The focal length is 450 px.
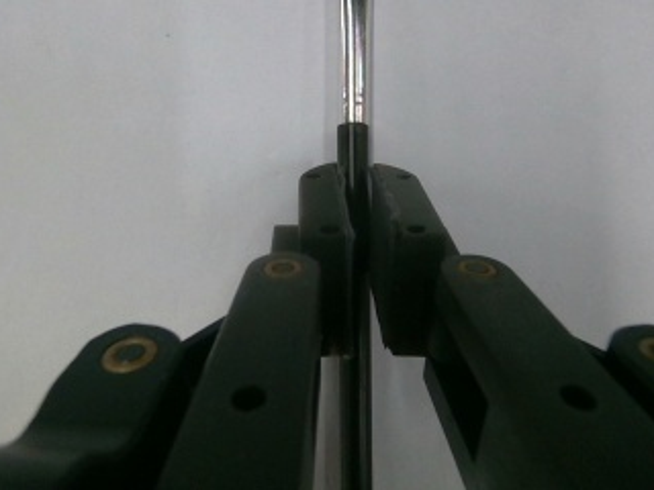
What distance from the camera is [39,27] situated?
112mm

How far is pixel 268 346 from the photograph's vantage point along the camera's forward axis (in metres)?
0.060

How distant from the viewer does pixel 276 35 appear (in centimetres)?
11.1

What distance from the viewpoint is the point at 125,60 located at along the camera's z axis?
0.366ft

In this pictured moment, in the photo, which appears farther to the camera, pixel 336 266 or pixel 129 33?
pixel 129 33

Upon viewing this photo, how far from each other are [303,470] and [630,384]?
4.6 cm

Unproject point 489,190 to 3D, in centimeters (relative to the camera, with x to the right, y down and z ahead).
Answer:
(4.0, -1.3, 11.0)

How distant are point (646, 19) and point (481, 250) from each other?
0.072 meters

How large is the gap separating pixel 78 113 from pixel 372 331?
9.1 cm

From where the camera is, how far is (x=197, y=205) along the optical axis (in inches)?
4.35

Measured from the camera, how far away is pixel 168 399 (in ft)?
0.195

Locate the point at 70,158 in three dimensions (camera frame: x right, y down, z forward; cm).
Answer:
(-6.5, -2.2, 11.1)

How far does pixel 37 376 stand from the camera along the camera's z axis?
0.111 meters

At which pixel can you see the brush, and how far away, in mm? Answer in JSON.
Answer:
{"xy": [354, 70], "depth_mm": 110}

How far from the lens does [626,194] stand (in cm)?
10.9

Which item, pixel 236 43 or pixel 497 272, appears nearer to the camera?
pixel 497 272

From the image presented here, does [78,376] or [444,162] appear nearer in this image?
[78,376]

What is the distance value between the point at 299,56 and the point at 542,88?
0.061 m
